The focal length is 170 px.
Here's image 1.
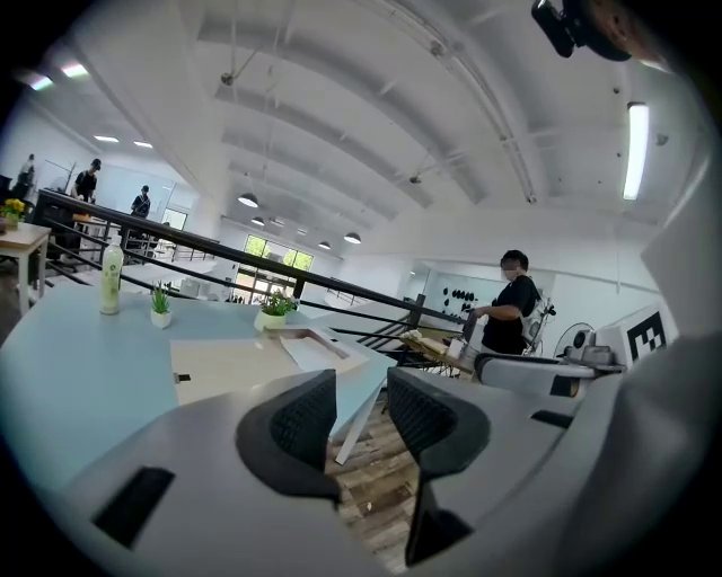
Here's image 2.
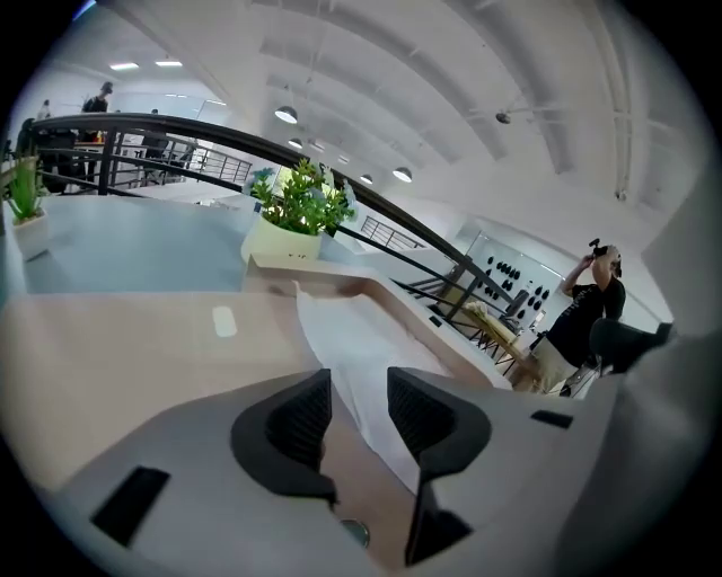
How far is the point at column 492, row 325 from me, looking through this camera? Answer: About 2.9ft
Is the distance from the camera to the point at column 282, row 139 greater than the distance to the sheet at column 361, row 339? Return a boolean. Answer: True
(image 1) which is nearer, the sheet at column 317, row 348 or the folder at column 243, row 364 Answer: The folder
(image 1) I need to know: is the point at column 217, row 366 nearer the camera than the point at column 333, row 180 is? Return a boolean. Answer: True
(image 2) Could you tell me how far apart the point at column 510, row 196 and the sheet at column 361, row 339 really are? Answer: About 14.1ft
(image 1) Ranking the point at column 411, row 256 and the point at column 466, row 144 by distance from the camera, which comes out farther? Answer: The point at column 411, row 256
